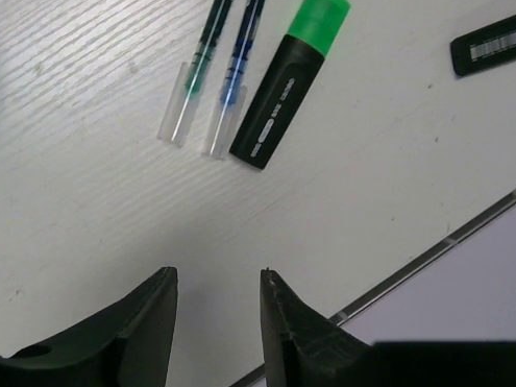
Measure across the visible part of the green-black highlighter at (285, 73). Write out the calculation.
Actual size ≈ 2.6 cm
Edges: (270, 65), (310, 87)
Size in pixels = √((310 − 270)² + (87 − 65)²) = 46 px
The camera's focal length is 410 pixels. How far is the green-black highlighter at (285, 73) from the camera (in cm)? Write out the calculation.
Depth = focal length × actual size ÷ size in pixels = 410 × 2.6 ÷ 46 = 23.2 cm
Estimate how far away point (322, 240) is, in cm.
27.1
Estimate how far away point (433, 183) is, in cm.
28.0
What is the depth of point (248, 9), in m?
0.224
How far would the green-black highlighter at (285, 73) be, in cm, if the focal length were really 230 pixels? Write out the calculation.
Depth = focal length × actual size ÷ size in pixels = 230 × 2.6 ÷ 46 = 13.0 cm
